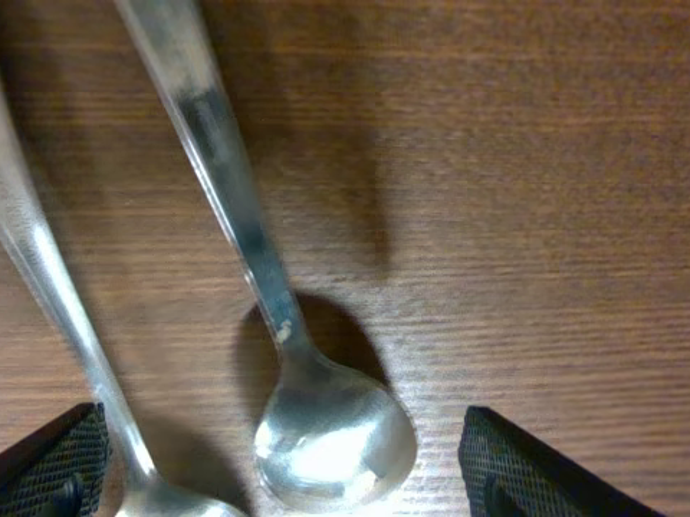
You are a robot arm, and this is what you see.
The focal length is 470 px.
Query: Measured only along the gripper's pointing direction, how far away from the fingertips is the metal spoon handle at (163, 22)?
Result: 4 cm.
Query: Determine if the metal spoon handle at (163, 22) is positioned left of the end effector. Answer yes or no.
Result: Yes.
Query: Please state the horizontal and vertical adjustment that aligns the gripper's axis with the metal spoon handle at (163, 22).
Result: Left 2 cm, up 8 cm.
